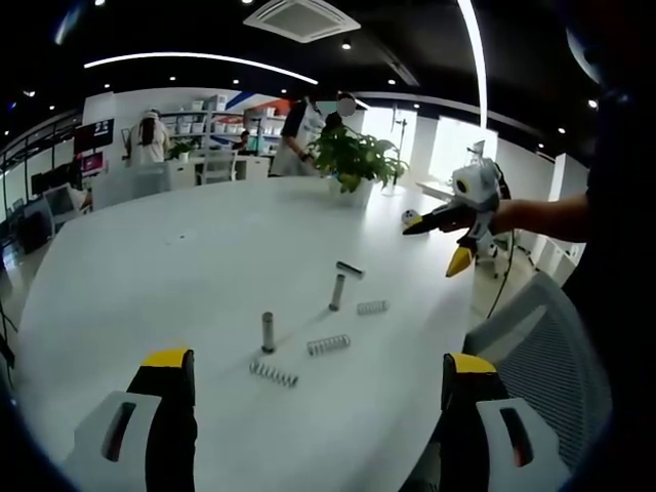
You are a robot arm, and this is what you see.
1. Compare the depth of pixel [358, 159] and pixel [228, 398]; which is closer to the camera? Tell me briefly.
Going with pixel [228, 398].
2. Distance, pixel [390, 260] to pixel [358, 159], in mm? Tell me briefly.
Approximately 451 mm.
3. Which is closer to the camera if you compare pixel [390, 260] and pixel [341, 304]? Answer in a sentence.
I'd say pixel [341, 304].
